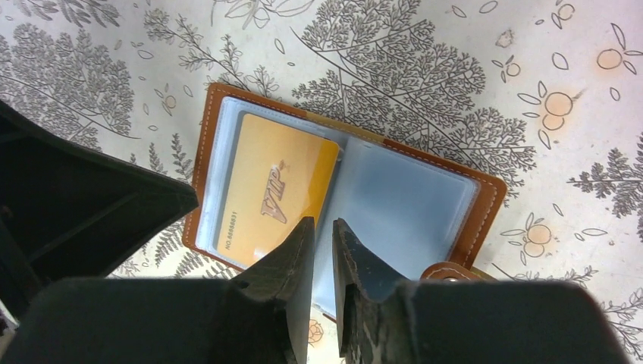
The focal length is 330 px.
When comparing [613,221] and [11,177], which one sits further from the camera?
[613,221]

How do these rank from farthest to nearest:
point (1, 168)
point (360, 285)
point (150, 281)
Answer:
1. point (1, 168)
2. point (360, 285)
3. point (150, 281)

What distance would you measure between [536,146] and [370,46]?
9.0cm

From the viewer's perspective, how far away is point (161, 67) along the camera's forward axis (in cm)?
19.3

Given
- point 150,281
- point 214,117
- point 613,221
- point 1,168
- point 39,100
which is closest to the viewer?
point 150,281

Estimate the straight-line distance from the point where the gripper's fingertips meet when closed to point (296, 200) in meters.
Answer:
0.028

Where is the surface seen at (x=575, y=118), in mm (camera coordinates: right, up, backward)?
(109, 29, -142)

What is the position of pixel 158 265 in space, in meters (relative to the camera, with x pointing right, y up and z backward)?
(-0.113, -0.055, -0.222)

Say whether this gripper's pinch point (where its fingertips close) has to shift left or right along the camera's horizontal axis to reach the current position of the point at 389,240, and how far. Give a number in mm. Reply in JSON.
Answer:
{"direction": "right", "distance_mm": 33}

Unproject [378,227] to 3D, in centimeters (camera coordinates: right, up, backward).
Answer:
(2.7, -2.1, -16.3)

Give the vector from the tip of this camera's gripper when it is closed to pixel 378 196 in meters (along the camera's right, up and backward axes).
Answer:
(0.027, 0.013, -0.011)

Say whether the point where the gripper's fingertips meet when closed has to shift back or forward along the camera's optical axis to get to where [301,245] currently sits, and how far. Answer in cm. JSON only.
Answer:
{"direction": "back", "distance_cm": 4.1}

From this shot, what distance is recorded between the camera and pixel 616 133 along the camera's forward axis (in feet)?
0.455

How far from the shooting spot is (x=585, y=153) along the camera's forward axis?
5.63 inches

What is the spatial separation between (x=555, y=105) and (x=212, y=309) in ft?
0.540

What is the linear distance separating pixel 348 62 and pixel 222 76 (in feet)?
0.237

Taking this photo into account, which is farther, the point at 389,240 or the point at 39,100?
the point at 39,100

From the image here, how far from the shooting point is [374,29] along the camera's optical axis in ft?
0.517

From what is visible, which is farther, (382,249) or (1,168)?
(382,249)

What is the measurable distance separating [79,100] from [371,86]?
7.61 inches

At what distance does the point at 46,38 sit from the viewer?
213 mm

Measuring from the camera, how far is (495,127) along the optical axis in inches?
5.94

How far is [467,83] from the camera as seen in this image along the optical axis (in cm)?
15.1

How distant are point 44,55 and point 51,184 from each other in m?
0.157

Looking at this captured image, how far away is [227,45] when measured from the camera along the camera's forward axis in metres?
0.180

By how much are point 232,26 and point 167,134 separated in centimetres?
7.6

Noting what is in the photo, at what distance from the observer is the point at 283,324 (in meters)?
0.059
